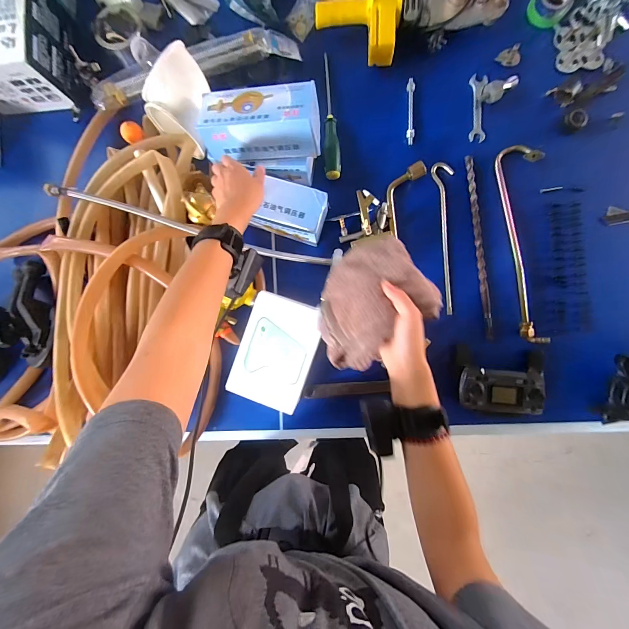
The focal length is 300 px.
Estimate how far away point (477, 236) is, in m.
0.56
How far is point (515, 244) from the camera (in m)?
0.54
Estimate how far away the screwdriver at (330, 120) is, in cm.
58.5
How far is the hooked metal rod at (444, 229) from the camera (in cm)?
57.8
